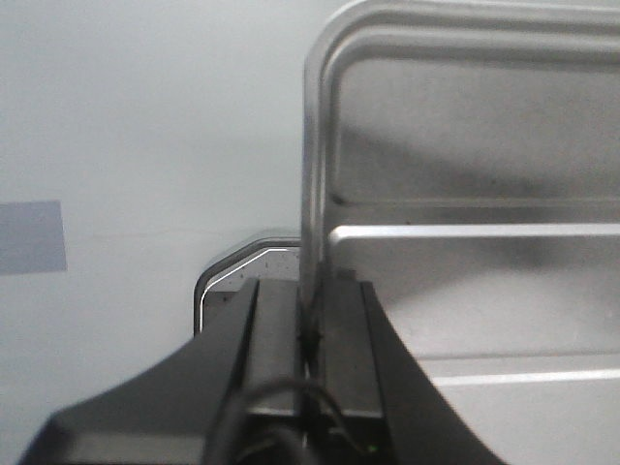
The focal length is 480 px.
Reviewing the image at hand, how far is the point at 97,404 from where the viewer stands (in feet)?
0.216

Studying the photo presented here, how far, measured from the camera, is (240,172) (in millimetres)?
982

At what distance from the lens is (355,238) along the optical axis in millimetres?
143

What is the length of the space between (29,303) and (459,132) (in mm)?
1147

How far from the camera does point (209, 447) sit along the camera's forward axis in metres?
0.060

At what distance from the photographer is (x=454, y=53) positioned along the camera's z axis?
4.99 inches

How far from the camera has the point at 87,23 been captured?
2.777ft

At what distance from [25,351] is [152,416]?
153.4 cm

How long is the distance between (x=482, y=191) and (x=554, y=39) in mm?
46

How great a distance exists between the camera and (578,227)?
0.156m

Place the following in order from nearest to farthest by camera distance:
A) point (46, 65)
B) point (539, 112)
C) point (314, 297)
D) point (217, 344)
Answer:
point (217, 344) → point (314, 297) → point (539, 112) → point (46, 65)

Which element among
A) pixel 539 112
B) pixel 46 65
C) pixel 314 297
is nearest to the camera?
pixel 314 297

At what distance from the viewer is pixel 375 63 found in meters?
0.125

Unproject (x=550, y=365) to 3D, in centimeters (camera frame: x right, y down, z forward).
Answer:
(8.8, 5.3, 17.1)

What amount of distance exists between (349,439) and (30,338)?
1.520 m

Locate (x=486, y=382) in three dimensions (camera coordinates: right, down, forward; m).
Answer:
(0.064, 0.058, 0.168)

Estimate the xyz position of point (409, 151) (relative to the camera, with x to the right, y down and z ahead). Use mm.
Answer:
(31, -19, 138)

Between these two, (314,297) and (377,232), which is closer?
(314,297)

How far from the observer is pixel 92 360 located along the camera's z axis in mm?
968

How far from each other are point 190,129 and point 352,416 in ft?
2.945

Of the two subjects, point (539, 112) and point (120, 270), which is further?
point (120, 270)

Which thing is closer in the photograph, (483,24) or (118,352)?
(483,24)

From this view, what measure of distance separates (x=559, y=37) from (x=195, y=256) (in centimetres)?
93.9
